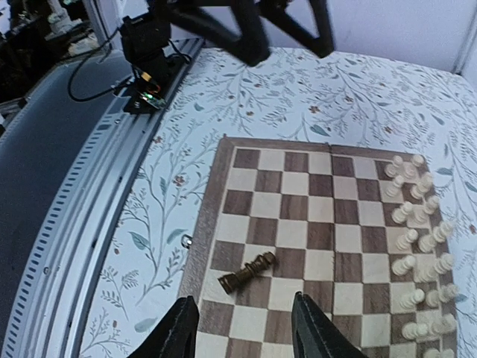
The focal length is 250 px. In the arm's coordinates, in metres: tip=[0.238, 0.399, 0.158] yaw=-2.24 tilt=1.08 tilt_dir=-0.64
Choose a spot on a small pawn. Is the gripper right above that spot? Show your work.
Small pawn: at (405, 240)
Where the gripper would land: (252, 324)
Gap right in the picture ≈ 0.158 m
Gap up in the picture ≈ 0.060 m
Picture right, in the arm's axes = (cos(yaw), sin(yaw)) = (cos(-2.24), sin(-2.24)) = (-0.620, -0.784)
Picture up, in the arm's axes = (-sin(yaw), cos(yaw)) = (0.784, -0.620)
Move = gap right × picture right + gap up × picture up = 0.158 × (-0.620, -0.784) + 0.060 × (0.784, -0.620) = (-0.051, -0.161) m
Goal = tip + move = (0.238, 0.399) + (-0.051, -0.161) = (0.187, 0.238) m
Length of the move = √((-0.051)² + (-0.161)²) = 0.169 m
Lined up (within 0.02 m)? 0.169 ≥ 0.02, so no
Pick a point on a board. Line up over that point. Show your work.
Board: at (307, 203)
Where the gripper would land: (252, 324)
Gap right in the picture ≈ 0.064 m
Gap up in the picture ≈ 0.119 m
Picture right, in the arm's axes = (cos(yaw), sin(yaw)) = (cos(-2.24), sin(-2.24)) = (-0.620, -0.784)
Picture up, in the arm's axes = (-sin(yaw), cos(yaw)) = (0.784, -0.620)
Move = gap right × picture right + gap up × picture up = 0.064 × (-0.620, -0.784) + 0.119 × (0.784, -0.620) = (0.054, -0.124) m
Goal = tip + move = (0.238, 0.399) + (0.054, -0.124) = (0.292, 0.275) m
Length of the move = √(0.054² + (-0.124)²) = 0.135 m
Lined up already (within 0.02 m)? 0.135 ≥ 0.02, so no
